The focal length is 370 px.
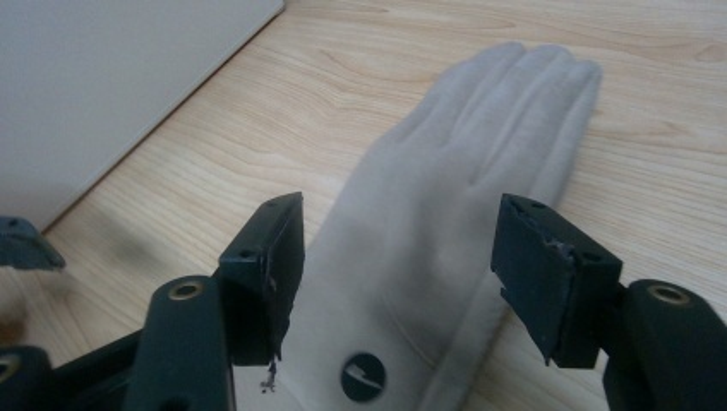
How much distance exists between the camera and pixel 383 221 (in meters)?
0.174

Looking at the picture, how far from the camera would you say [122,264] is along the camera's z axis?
210 millimetres

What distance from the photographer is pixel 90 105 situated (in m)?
0.235

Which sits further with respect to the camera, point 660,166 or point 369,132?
point 369,132

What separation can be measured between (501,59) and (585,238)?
16.5 cm

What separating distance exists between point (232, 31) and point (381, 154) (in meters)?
0.188

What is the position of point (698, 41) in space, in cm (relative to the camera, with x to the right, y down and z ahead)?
(18.4, -9.0, 20.3)

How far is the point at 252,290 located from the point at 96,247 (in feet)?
0.674

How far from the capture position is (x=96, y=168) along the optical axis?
250mm

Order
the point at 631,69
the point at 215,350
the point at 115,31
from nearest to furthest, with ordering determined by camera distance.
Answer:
the point at 215,350
the point at 631,69
the point at 115,31

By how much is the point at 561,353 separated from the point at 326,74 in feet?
0.772

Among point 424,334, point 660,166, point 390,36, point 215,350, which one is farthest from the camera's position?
point 390,36

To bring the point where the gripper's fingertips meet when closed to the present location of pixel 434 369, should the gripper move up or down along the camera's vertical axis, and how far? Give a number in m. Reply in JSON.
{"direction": "down", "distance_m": 0.055}

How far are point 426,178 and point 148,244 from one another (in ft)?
0.532

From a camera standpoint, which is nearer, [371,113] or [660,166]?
[660,166]

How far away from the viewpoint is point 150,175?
0.247 metres

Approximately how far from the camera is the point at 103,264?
21.3cm

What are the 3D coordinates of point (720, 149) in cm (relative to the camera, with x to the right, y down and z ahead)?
(16.1, -2.5, 16.7)

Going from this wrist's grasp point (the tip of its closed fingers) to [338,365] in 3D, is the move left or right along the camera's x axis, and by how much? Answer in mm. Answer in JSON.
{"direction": "left", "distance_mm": 18}

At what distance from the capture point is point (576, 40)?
226mm

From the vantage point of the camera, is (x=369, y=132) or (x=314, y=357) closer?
(x=314, y=357)

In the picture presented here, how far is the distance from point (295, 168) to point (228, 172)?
0.045m

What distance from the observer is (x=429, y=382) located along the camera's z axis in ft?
0.453

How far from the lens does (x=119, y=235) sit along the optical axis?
0.224 metres

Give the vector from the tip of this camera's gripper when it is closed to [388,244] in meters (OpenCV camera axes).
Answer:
(0.003, 0.011, 0.055)

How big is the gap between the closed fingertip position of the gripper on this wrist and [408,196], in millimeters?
65

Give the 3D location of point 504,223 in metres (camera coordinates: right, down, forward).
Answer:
(0.036, 0.005, 0.095)
